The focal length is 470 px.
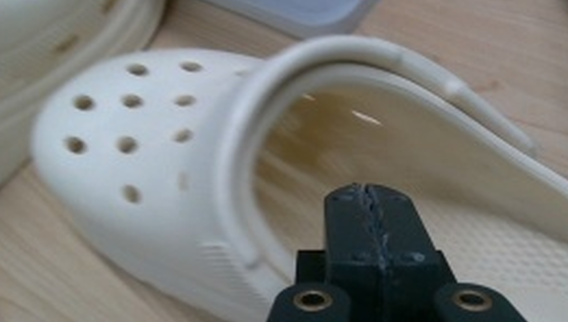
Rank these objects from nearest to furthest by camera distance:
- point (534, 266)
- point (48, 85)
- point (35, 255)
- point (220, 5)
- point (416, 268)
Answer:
point (416, 268) → point (534, 266) → point (35, 255) → point (48, 85) → point (220, 5)

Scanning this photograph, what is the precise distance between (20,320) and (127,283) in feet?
0.173

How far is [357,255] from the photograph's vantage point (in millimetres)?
80

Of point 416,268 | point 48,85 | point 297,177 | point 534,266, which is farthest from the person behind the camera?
point 48,85

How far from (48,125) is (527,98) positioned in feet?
0.677

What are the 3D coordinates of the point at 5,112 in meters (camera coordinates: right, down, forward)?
(-0.140, -0.024, 0.254)

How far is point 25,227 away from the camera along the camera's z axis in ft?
0.819

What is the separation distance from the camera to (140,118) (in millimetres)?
176

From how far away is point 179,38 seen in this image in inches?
11.67

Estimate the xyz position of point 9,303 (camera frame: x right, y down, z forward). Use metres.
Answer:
(-0.128, 0.067, 0.228)

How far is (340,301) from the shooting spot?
69 millimetres

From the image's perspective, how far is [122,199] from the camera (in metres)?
0.159

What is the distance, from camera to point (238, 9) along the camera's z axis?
0.955 ft

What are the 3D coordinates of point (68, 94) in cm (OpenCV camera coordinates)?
(-8.1, -2.5, 18.9)

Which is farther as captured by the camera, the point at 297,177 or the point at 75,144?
the point at 297,177

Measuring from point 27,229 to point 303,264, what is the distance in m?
0.206

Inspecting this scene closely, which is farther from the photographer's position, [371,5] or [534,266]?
[371,5]

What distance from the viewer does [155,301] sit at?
0.211 m

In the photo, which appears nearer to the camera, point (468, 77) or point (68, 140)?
point (68, 140)

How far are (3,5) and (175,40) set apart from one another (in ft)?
0.287

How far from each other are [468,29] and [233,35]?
13.2 cm

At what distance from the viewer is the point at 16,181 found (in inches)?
10.50

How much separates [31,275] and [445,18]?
24.8 centimetres
